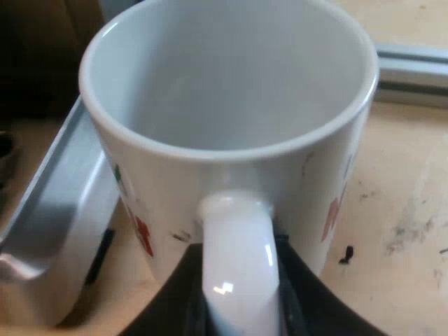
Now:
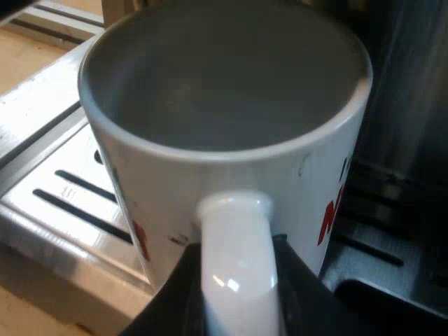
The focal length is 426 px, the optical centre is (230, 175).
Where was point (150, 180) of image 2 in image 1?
moved
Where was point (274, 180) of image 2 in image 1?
moved
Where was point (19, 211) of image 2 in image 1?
out of view
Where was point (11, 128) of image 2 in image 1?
out of view
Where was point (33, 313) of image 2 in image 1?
out of view
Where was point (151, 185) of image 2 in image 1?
moved
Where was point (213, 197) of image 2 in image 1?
moved
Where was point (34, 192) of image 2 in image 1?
out of view
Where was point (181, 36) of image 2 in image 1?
out of view
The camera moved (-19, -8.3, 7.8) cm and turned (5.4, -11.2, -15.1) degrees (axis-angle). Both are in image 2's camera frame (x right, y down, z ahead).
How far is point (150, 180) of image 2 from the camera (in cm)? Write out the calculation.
In image 1: it moved, so can't triangulate
Depth ≈ 10.8 cm
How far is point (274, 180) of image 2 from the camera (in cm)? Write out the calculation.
In image 1: it moved, so can't triangulate
Depth ≈ 10.5 cm
